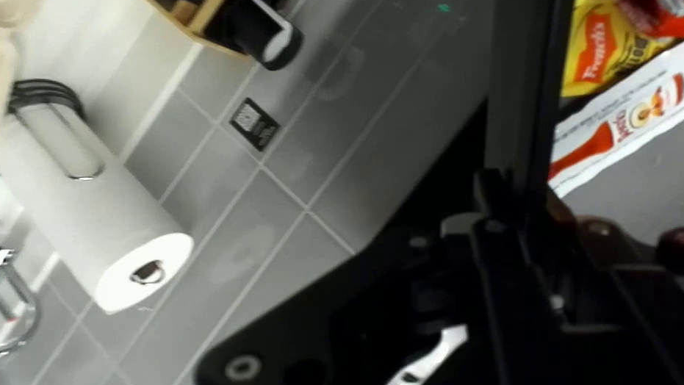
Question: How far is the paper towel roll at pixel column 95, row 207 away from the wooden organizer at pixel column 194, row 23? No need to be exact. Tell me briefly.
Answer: approx 10 inches

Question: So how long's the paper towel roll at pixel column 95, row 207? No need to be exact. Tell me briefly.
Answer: Probably 12 inches.

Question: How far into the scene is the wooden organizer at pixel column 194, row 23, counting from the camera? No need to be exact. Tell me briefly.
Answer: The wooden organizer at pixel column 194, row 23 sits about 27 inches away.

